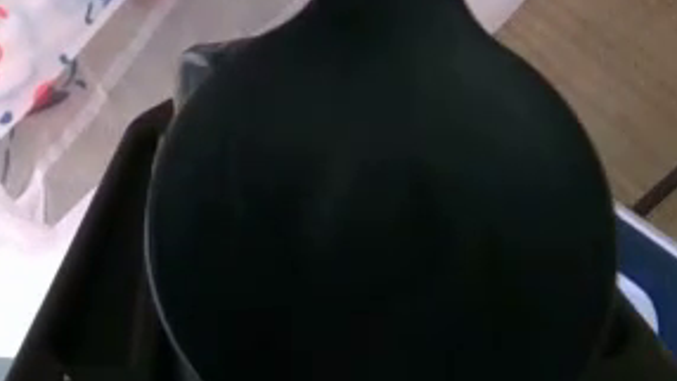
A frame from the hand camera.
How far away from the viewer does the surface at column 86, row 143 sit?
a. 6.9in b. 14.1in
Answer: b
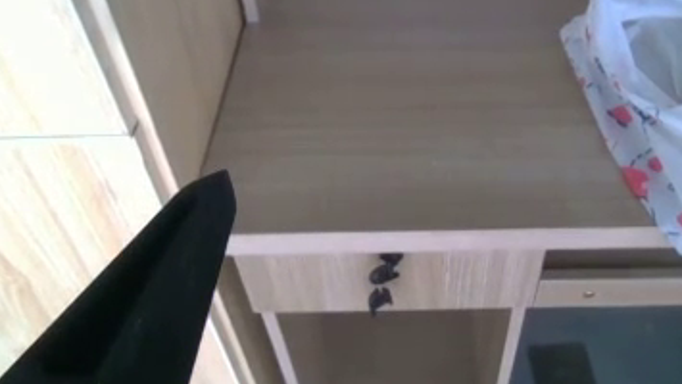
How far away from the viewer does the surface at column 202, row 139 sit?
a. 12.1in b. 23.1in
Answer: b
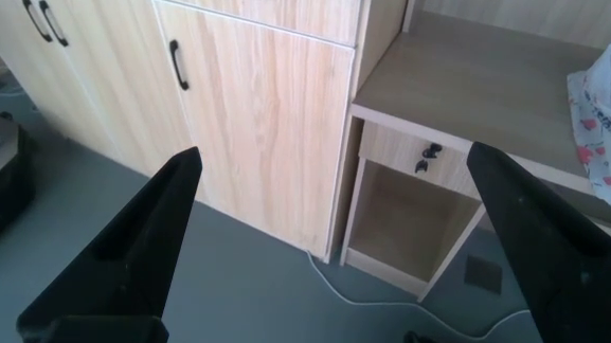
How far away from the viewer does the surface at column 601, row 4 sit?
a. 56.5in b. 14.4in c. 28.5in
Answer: c
